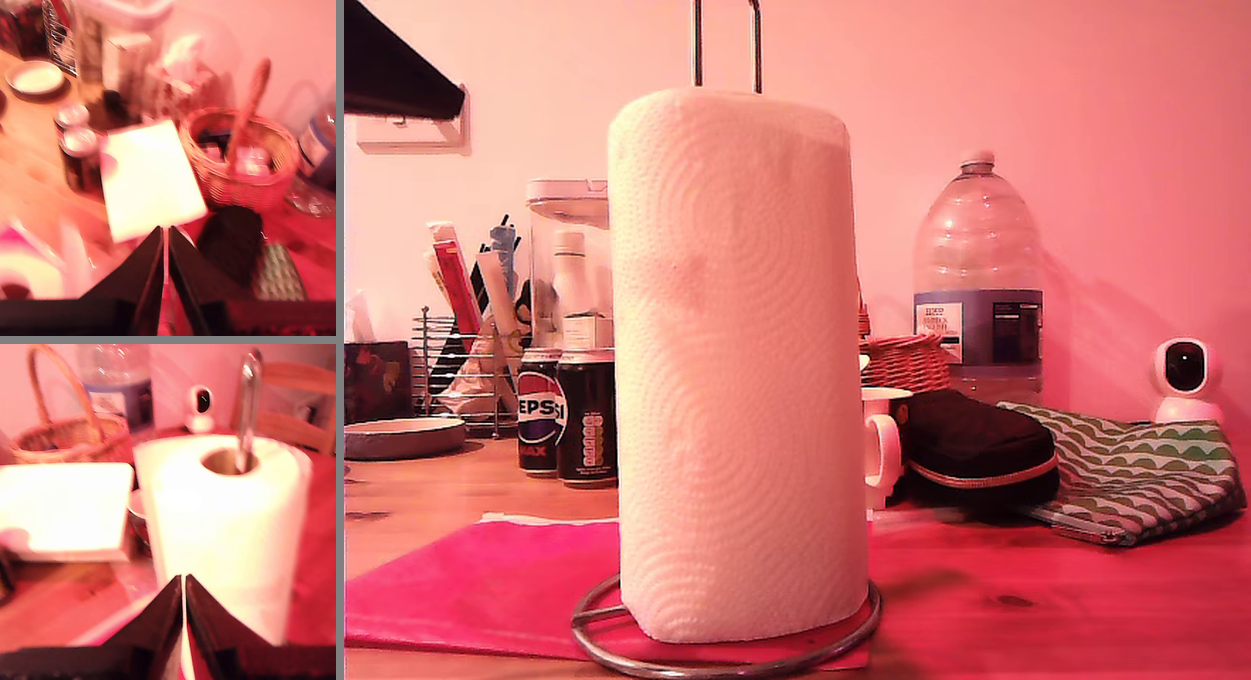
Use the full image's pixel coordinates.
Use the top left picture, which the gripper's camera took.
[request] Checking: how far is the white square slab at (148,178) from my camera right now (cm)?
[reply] It's roughly 53.2 cm from the lens.
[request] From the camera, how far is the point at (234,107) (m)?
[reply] Looks like 0.731 m.
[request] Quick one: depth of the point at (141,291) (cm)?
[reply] About 8.1 cm from the camera.
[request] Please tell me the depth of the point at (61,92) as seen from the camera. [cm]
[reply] Looks like 76.6 cm.
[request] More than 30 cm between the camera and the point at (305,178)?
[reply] Yes.
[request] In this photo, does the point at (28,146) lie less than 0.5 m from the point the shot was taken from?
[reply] No.
